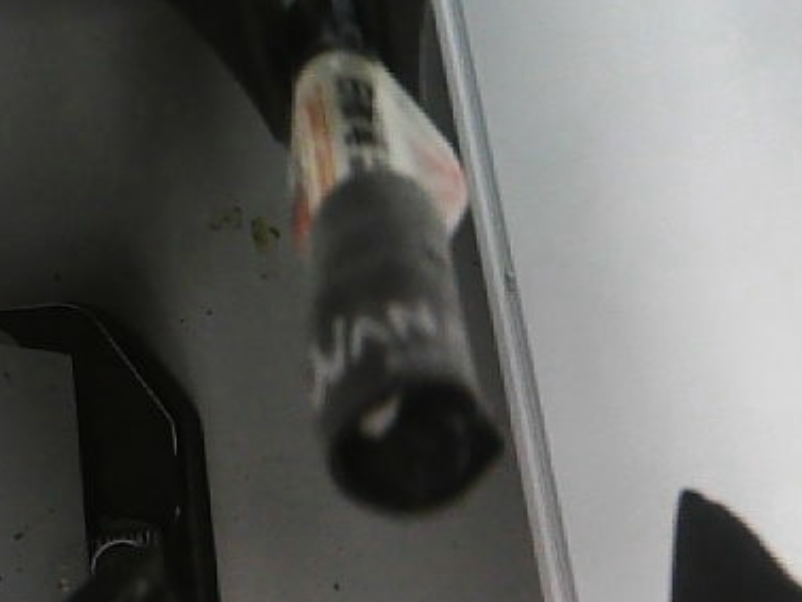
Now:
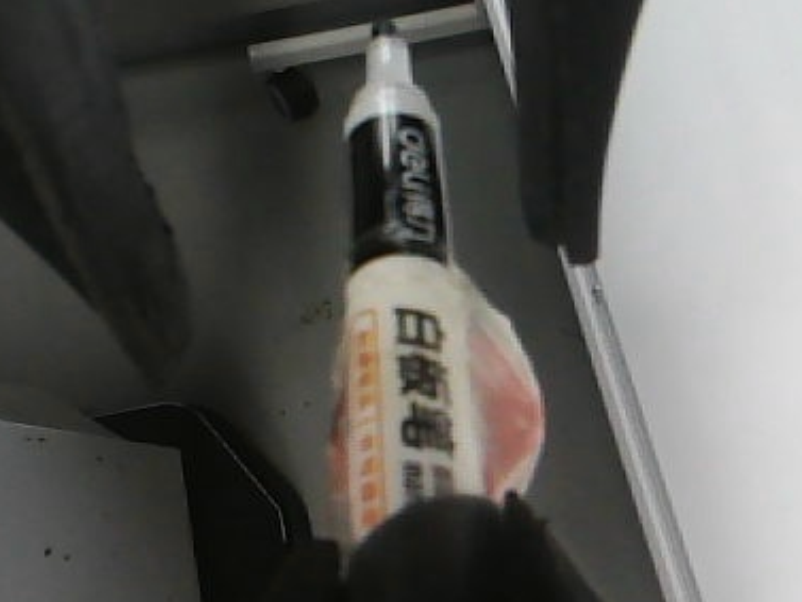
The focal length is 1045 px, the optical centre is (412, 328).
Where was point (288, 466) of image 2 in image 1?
[184, 377]
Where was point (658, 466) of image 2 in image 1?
[550, 460]
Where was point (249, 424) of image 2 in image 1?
[148, 331]
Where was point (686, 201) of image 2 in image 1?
[607, 201]
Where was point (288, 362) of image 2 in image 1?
[192, 271]
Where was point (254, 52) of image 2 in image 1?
out of view
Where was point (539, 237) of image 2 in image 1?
moved
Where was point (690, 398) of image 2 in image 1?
[588, 399]
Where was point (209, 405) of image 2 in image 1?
[107, 307]
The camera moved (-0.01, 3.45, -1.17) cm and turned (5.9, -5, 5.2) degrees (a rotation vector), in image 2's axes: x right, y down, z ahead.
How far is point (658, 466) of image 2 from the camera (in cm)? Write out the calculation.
Same point in image 1: (550, 460)
Lens distortion: small
Without the rotation = (550, 460) rotated by (-5.9, 5, -5.2) degrees = (664, 556)
Shift in y = 556 - 466 = 90 px
Pixels from centre = 556 - 328 = 228 px
Depth = (focal length × move down - pixels from centre × move ahead) / shift = (1045 × 3.45 - 228 × (-1.17)) / 90 = (3605.25 - (-266.76)) / 90 = 3872.01 / 90 = 43.0 cm
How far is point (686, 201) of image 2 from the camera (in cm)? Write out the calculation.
Same point in image 1: (607, 201)
Lens distortion: small
Without the rotation = (607, 201) rotated by (-5.9, 5, -5.2) degrees = (693, 286)
Shift in y = 286 - 201 = 85 px
Pixels from centre = 286 - 328 = -42 px
Depth = (focal length × move down - pixels from centre × move ahead) / shift = (1045 × 3.45 - (-42) × (-1.17)) / 85 = (3605.25 - 49.14) / 85 = 3556.11 / 85 = 41.8 cm
